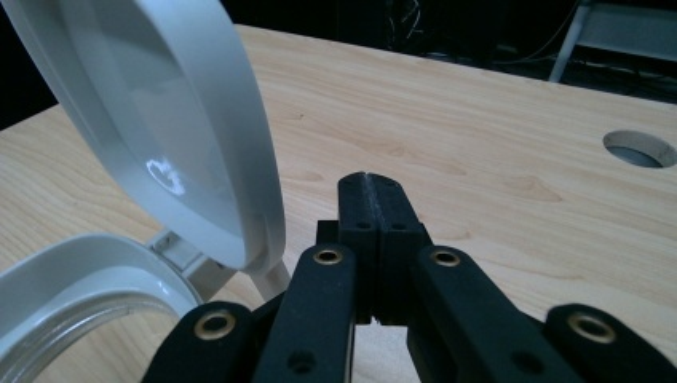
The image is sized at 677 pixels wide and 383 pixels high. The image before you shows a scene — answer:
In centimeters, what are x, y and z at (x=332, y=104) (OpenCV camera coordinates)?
(-0.5, -8.9, 35.8)

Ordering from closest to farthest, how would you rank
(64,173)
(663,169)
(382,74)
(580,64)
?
1. (663,169)
2. (64,173)
3. (382,74)
4. (580,64)

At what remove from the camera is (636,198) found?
0.244m

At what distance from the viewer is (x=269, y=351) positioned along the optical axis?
1.94 inches

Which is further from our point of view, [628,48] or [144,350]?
[628,48]

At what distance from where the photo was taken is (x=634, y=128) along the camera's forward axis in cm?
29.9

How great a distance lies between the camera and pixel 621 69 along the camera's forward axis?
137.3 cm

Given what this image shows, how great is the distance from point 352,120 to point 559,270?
210 mm

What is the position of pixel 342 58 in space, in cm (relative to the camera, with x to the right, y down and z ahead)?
(0.6, -16.5, 43.1)

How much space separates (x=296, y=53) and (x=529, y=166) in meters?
0.314

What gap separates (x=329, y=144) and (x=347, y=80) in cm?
11.7

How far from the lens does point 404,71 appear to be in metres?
0.399

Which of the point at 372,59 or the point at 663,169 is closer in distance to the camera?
the point at 663,169

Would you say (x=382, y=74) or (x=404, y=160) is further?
(x=382, y=74)

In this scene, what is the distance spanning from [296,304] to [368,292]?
1.04 inches

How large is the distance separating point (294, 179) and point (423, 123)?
0.134 m

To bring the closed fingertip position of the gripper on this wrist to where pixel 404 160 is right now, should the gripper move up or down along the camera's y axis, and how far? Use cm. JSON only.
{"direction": "up", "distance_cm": 3.2}

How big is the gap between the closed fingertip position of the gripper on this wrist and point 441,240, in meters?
0.134

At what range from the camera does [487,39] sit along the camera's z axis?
1.321 m

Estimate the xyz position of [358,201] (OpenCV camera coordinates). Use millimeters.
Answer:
(6, 3, 94)

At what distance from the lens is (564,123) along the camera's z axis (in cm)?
31.0

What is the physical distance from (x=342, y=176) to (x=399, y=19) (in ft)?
5.133

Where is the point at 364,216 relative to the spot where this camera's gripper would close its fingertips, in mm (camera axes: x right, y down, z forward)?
(-2, 0, -26)

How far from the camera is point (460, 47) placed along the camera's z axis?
4.845ft

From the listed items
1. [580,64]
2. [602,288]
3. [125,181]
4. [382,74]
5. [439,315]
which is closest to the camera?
[439,315]

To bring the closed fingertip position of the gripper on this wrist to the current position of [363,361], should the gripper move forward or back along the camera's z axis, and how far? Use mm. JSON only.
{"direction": "forward", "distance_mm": 68}

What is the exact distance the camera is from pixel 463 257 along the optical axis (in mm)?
73
